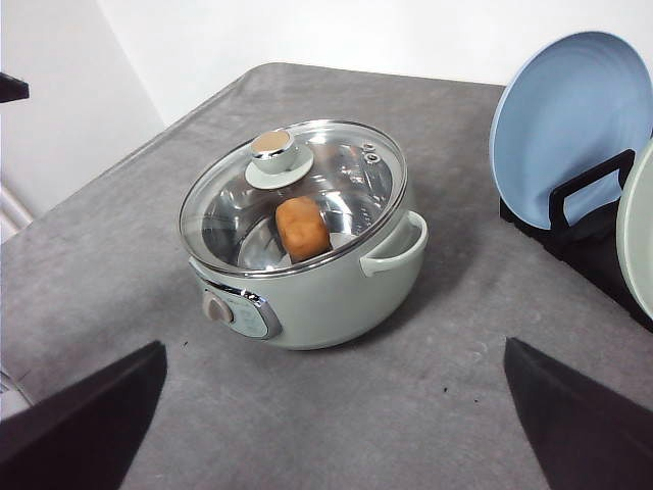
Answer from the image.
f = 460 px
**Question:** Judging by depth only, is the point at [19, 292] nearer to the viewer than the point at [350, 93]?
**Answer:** Yep.

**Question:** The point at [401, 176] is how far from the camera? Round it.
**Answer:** 45 centimetres.

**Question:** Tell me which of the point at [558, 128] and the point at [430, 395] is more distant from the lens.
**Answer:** The point at [558, 128].

